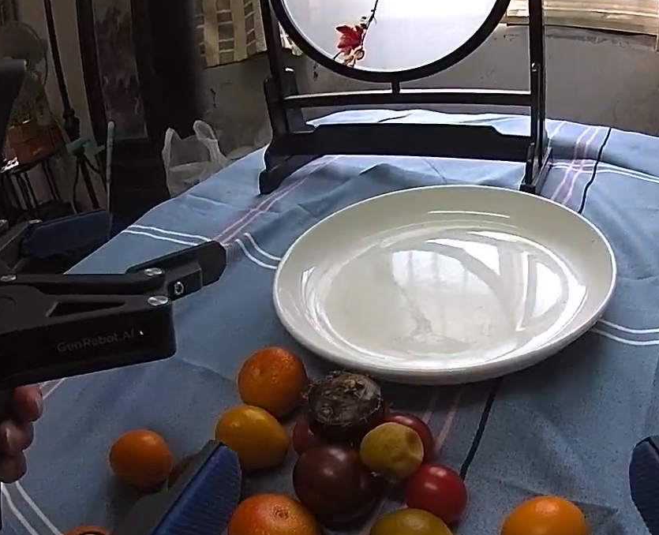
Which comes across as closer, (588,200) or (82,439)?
(82,439)

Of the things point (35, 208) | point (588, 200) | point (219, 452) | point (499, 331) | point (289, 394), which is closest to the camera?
point (219, 452)

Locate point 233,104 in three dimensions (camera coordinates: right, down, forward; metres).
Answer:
(-0.358, -0.570, 1.635)

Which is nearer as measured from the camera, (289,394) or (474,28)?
(289,394)

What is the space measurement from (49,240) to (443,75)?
3.881ft

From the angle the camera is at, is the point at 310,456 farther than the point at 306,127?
No

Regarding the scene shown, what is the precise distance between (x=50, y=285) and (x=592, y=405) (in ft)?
0.899

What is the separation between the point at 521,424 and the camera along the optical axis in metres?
0.238

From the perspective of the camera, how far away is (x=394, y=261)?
1.338 feet

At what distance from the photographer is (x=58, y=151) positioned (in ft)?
7.818

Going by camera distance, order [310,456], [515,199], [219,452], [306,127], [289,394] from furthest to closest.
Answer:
1. [306,127]
2. [515,199]
3. [289,394]
4. [310,456]
5. [219,452]

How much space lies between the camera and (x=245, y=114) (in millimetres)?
1604

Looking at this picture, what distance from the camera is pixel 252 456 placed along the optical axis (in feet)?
0.811

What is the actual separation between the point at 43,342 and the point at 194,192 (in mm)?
541

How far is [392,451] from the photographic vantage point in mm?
204

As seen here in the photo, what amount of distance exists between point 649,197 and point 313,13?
0.449 meters

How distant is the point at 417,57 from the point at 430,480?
46.9 centimetres

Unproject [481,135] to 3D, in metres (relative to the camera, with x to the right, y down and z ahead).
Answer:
(0.169, -0.155, 0.527)

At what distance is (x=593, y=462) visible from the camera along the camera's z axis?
0.209m

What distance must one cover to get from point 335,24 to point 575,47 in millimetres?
750

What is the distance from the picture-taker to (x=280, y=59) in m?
0.611

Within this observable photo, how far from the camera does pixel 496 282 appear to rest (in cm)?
35.6

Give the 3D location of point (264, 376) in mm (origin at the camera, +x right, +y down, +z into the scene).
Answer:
(-40, 64, 284)
